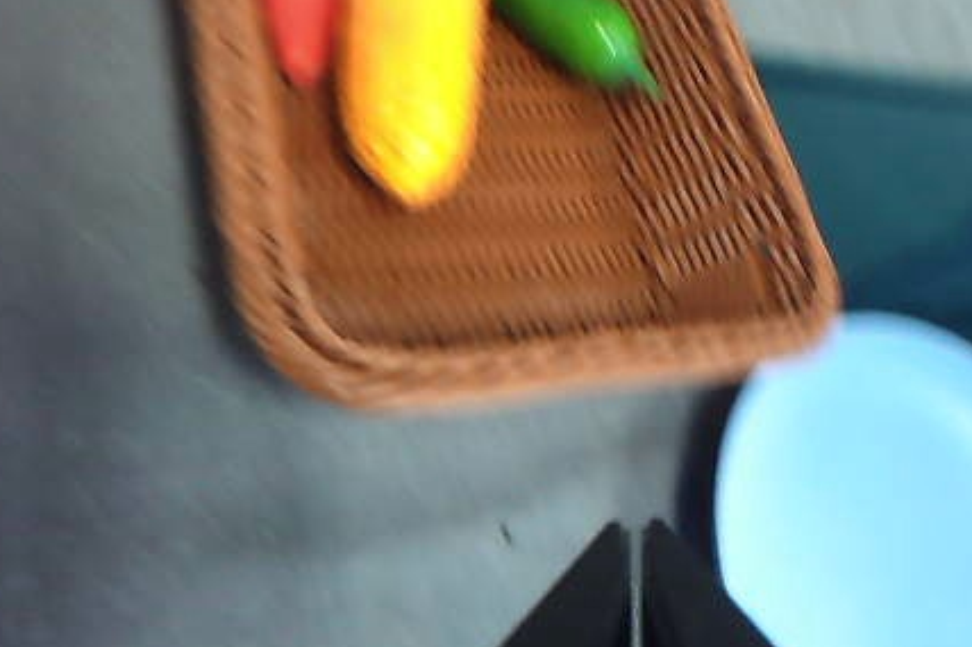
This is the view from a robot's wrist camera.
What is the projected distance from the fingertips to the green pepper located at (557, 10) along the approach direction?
30.0 centimeters.
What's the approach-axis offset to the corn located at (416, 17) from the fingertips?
23.6 centimeters.
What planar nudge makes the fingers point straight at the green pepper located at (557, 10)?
3.1 centimeters to the left, then 3.7 centimeters up.
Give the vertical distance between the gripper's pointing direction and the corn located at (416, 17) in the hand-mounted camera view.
4.0 centimeters up.
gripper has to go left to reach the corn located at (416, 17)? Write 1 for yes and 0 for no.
1
